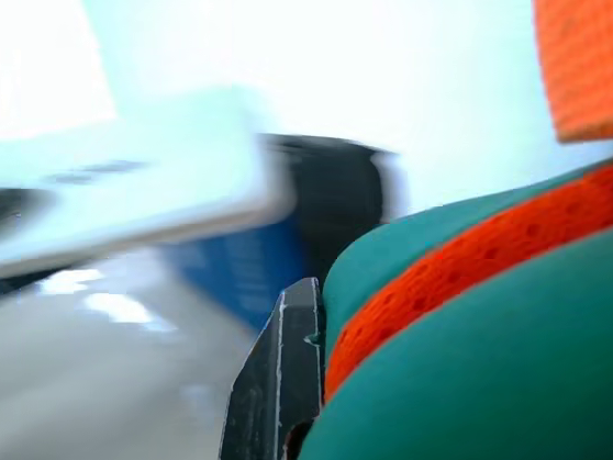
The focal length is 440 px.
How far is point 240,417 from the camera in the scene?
0.06 m

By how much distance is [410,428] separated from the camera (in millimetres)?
49

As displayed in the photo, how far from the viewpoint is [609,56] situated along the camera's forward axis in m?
0.07

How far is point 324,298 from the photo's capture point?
9.2 centimetres

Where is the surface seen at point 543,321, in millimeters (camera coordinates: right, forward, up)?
(27, 50, -11)

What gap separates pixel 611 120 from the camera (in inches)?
2.82

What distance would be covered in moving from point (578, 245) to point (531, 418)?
2.5 centimetres

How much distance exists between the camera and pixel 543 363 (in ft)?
0.16

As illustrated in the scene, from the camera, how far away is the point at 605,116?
7.5cm

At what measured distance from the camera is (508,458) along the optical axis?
0.04 meters

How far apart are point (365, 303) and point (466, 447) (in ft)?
0.09

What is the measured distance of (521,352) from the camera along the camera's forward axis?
49 millimetres

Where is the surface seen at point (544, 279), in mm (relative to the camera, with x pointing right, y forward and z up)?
(30, 55, -6)

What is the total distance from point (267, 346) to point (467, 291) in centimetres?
3.2

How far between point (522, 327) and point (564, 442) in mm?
12

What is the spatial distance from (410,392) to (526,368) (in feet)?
0.04

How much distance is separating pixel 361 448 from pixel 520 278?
3.0 cm

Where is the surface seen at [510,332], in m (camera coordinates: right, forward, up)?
(0.024, 0.051, -0.012)
